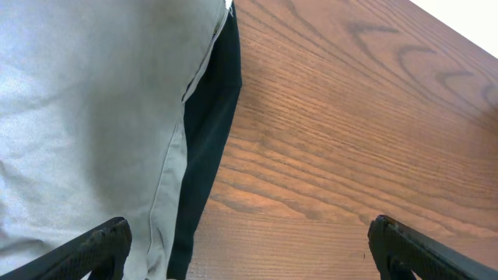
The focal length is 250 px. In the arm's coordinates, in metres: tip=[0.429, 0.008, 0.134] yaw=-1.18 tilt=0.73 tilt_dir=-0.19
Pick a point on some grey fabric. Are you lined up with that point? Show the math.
Grey fabric: at (103, 58)
Spot straight below the gripper: (181, 199)
Offset right in the picture ≈ -0.064 m
Offset up in the picture ≈ 0.104 m
Picture right, in the arm's axes = (cos(yaw), sin(yaw)) = (cos(-1.18), sin(-1.18)) = (0.381, -0.925)
Picture up, in the arm's axes = (-sin(yaw), cos(yaw)) = (0.925, 0.381)
Move = offset right · picture right + offset up · picture up = -0.064 · (0.381, -0.925) + 0.104 · (0.925, 0.381) = (0.072, 0.099) m
Goal = tip + move = (0.429, 0.008) + (0.072, 0.099) = (0.501, 0.107) m
Length of the move = √(0.072² + 0.099²) = 0.122 m
Lined up (within 0.02 m)? 0.122 ≥ 0.02, so no
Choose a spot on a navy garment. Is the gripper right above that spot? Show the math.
Navy garment: at (212, 103)
Spot straight below the gripper: (181, 199)
Offset right in the picture ≈ 0.023 m
Offset up in the picture ≈ 0.085 m
Picture right, in the arm's axes = (cos(yaw), sin(yaw)) = (cos(-1.18), sin(-1.18)) = (0.381, -0.925)
Picture up, in the arm's axes = (-sin(yaw), cos(yaw)) = (0.925, 0.381)
Move = offset right · picture right + offset up · picture up = 0.023 · (0.381, -0.925) + 0.085 · (0.925, 0.381) = (0.087, 0.011) m
Goal = tip + move = (0.429, 0.008) + (0.087, 0.011) = (0.516, 0.019) m
Length of the move = √(0.087² + 0.011²) = 0.088 m
Lined up (within 0.02 m)? 0.088 ≥ 0.02, so no
